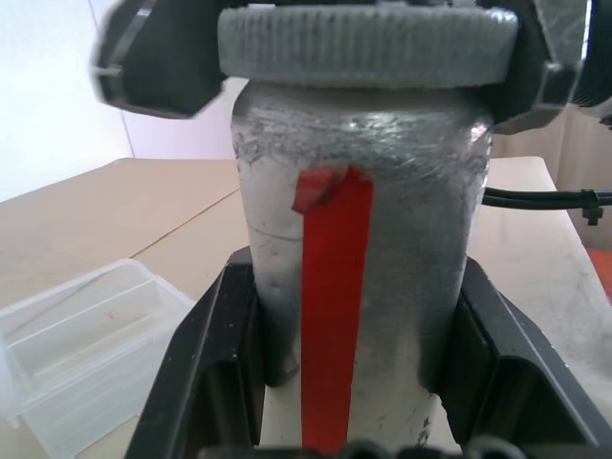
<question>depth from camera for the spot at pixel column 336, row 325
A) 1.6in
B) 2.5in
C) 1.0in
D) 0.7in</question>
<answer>B) 2.5in</answer>
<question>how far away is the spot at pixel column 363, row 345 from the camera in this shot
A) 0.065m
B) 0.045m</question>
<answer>A) 0.065m</answer>
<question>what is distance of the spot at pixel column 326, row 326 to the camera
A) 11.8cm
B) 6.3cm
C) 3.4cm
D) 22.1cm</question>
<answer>B) 6.3cm</answer>
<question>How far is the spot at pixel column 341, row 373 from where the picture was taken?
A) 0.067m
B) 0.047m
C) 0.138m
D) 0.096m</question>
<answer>A) 0.067m</answer>
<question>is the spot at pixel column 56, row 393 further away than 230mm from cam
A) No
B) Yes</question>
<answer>A) No</answer>
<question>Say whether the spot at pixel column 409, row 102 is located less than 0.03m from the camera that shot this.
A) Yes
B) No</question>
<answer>B) No</answer>
